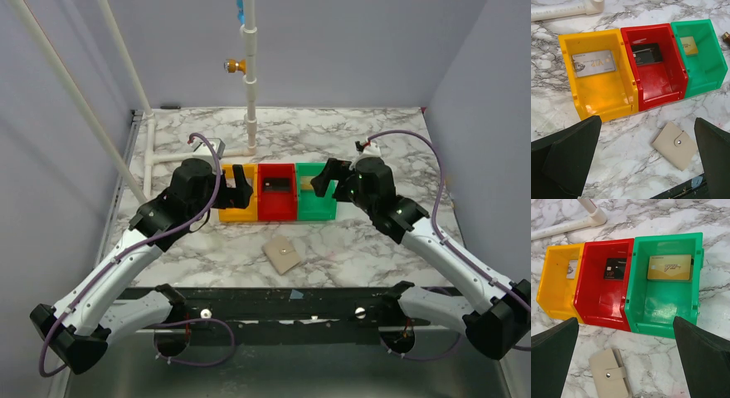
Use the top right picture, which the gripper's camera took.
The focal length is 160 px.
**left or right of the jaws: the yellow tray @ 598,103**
Left

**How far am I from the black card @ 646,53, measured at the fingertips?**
Roughly 305 millimetres

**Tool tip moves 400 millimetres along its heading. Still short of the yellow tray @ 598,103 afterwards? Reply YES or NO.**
NO

